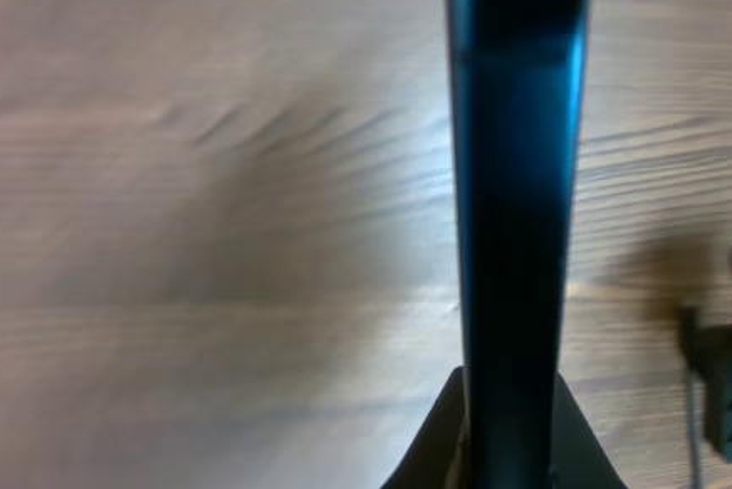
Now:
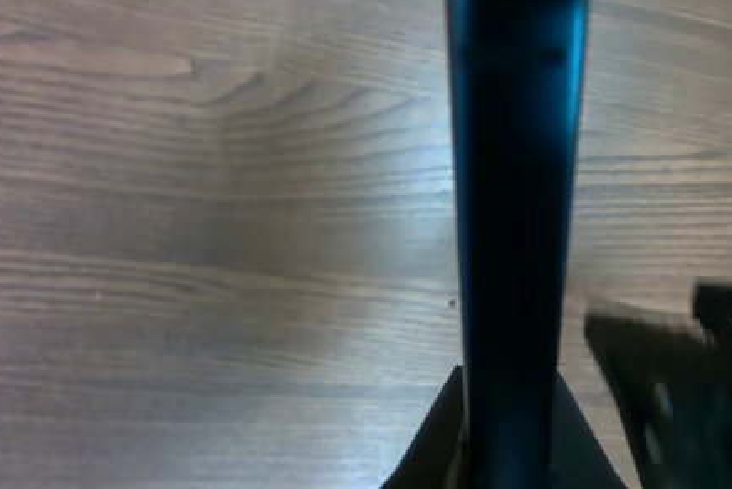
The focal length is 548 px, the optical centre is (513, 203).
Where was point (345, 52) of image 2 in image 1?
[316, 73]
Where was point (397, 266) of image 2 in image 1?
[398, 277]
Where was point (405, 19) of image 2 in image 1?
[371, 31]
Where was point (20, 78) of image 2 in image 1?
[3, 145]
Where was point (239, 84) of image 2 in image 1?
[217, 120]
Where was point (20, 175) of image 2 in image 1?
[18, 240]
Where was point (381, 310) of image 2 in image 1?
[390, 322]
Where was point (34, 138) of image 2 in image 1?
[25, 202]
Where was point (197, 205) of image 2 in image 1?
[193, 245]
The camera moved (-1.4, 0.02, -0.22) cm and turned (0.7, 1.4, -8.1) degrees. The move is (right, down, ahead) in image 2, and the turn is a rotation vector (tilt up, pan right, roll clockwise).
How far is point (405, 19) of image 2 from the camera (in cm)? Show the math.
Same point in image 1: (371, 31)
Lens distortion: small
With the camera's turn undone = (371, 31) rotated by (-0.7, -1.4, 8.1) degrees = (383, 18)
Shift in x = 383 − 405 = -22 px
Pixels from centre = 383 − 513 = -130 px
Depth = (focal length × move right − pixels from centre × move ahead) ÷ shift = (548 × (-1.4) − (-130) × (-0.22)) ÷ (-22) = (-767.2 − 28.6) ÷ (-22) = -795.8 ÷ (-22) = 36.2 cm
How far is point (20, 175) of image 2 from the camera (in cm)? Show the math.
Same point in image 1: (18, 240)
Lens distortion: too large to triangulate
Depth ≈ 30.6 cm
